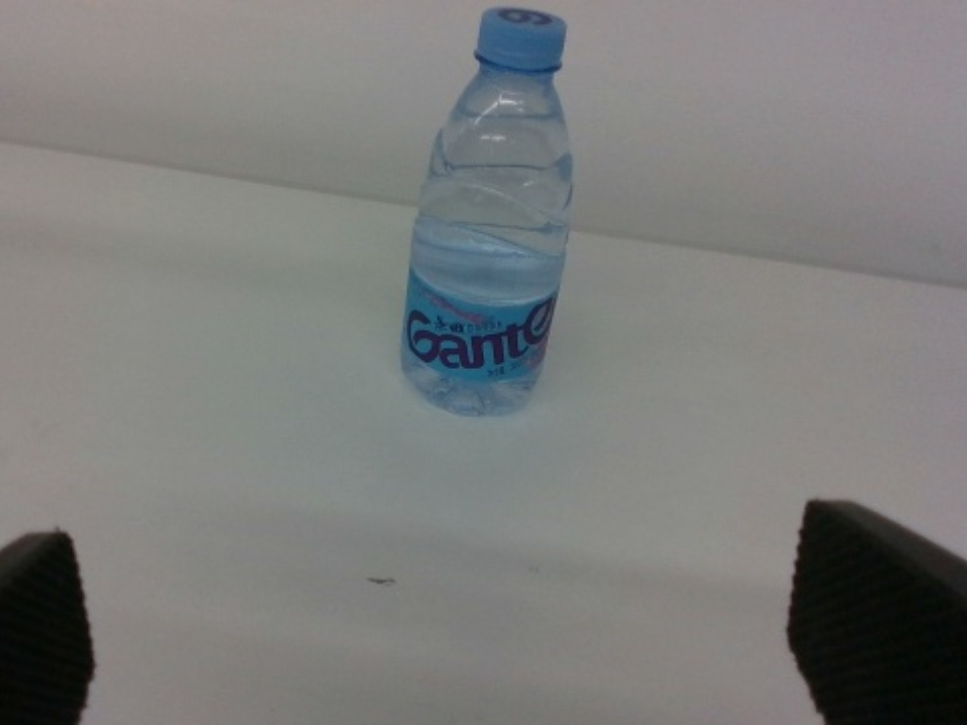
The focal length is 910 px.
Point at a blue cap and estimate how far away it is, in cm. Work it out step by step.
Position in the image: (520, 33)
Endpoints: (481, 33), (562, 45)
Span in pixels = sqrt((562 - 481)**2 + (45 - 33)**2) = 82 px
Actual span ~ 2.8 cm
Depth = focal length * actual span / span in pixels = 910 * 2.8 / 82 = 31.1 cm
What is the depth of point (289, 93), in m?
0.597
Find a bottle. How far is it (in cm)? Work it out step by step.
Position in the image: (490, 234)
Endpoints: (421, 203), (566, 221)
Span in pixels = sqrt((566 - 421)**2 + (221 - 203)**2) = 146 px
Actual span ~ 5.7 cm
Depth = focal length * actual span / span in pixels = 910 * 5.7 / 146 = 35.5 cm
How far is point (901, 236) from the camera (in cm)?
60.1
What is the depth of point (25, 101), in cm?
62.1
